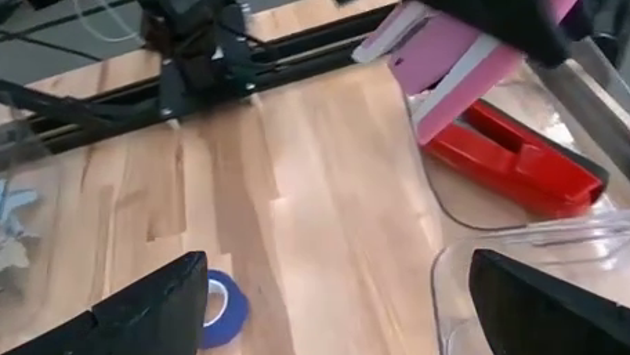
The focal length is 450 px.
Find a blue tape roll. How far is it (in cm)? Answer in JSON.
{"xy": [223, 328], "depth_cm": 36.3}
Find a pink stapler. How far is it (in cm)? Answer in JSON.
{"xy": [469, 22], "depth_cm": 19.0}
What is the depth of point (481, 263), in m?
0.102
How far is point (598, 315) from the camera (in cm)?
7.2
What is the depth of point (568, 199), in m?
0.350
